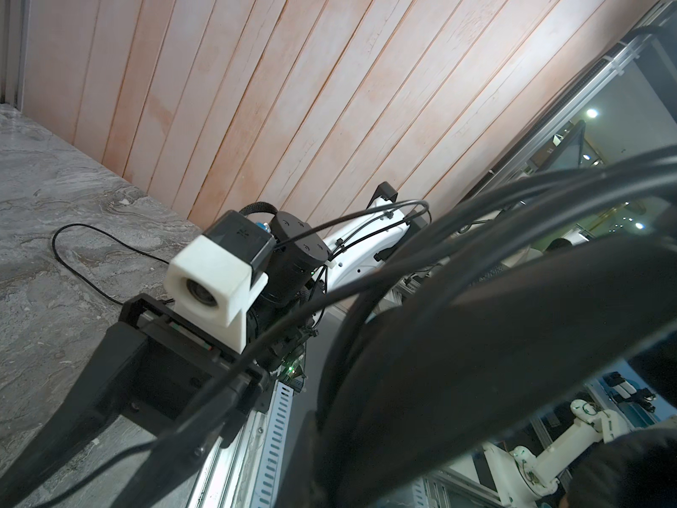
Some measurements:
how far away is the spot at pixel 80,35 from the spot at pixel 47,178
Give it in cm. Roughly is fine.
30
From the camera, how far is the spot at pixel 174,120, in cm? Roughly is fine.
69
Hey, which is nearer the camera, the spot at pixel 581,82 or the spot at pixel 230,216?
spot at pixel 230,216
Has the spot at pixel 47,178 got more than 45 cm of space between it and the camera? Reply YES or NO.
YES
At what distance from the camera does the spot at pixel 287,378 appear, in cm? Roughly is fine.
62
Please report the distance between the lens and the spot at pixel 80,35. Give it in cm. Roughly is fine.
61
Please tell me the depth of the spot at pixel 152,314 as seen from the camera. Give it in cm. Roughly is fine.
18
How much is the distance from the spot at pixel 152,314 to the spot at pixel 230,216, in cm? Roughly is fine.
9
